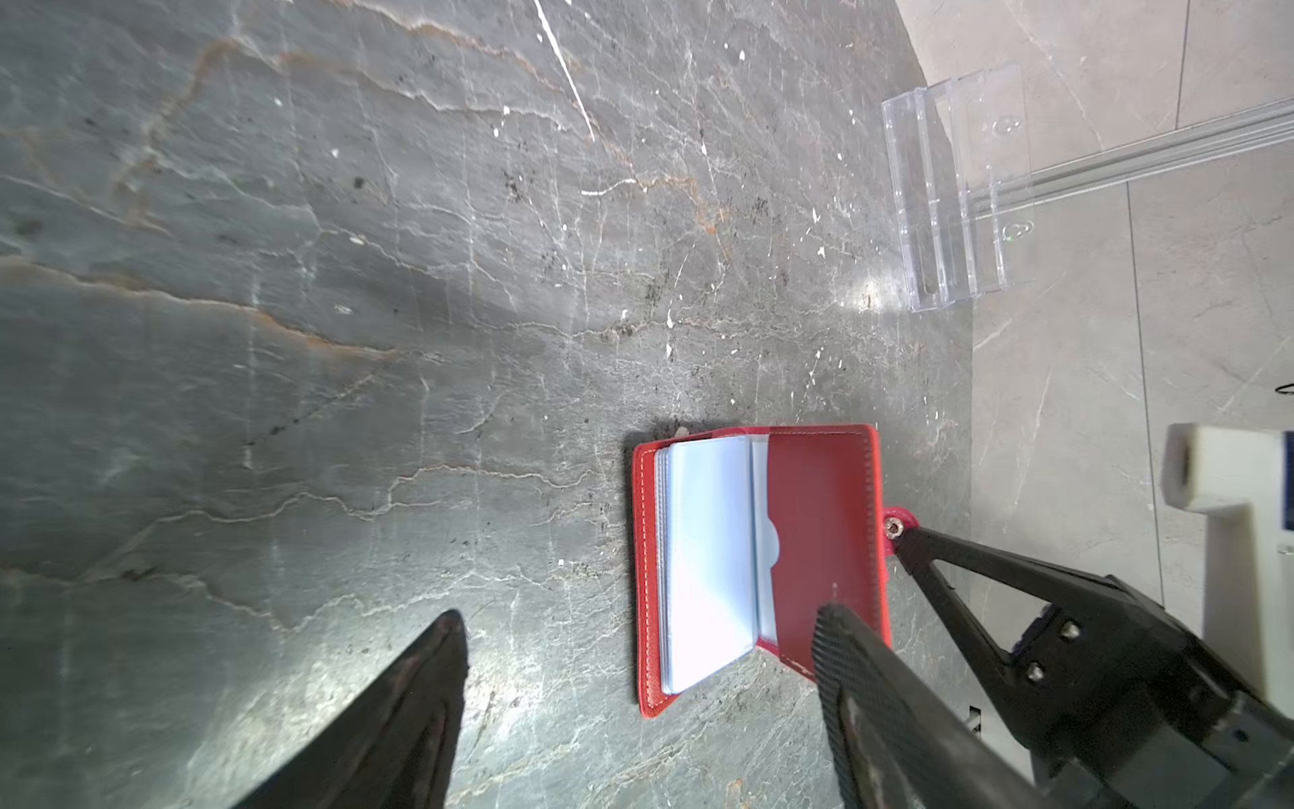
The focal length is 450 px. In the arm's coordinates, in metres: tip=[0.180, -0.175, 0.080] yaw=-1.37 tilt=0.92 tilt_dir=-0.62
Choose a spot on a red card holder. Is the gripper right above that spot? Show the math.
Red card holder: pixel (824, 462)
Where the gripper would land: (483, 571)
Offset right in the image ~ 0.130 m
Offset up in the image ~ 0.030 m
Image right, in the arm's axes = (cos(yaw), sin(yaw)) = (cos(-1.37), sin(-1.37)) = (0.199, -0.980)
Image up, in the arm's axes = (-sin(yaw), cos(yaw)) = (0.980, 0.199)
Move = offset right * image right + offset up * image up = 0.130 * (0.199, -0.980) + 0.030 * (0.980, 0.199) = (0.055, -0.121) m
Goal = tip + move = (0.180, -0.175) + (0.055, -0.121) = (0.235, -0.296) m
Length of the move = sqrt(0.055**2 + (-0.121)**2) = 0.133 m
Lined up (within 0.02 m)? 0.133 >= 0.02, so no
